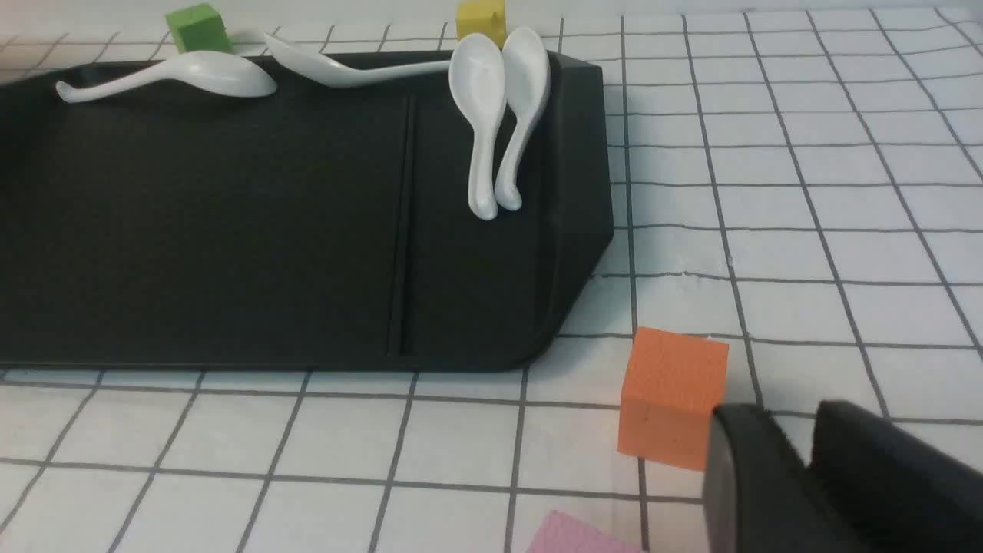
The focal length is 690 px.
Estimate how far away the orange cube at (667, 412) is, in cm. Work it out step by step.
Actual size ≈ 4.7 cm
Edge pixels: (657, 462), (685, 334)
Apparent size = √((685 − 657)² + (462 − 334)²) = 131 px
Distance = focal length × actual size ÷ apparent size = 690 × 4.7 ÷ 131 = 24.8 cm
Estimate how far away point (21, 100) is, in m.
0.48
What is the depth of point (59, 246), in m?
0.36
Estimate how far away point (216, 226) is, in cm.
36.8
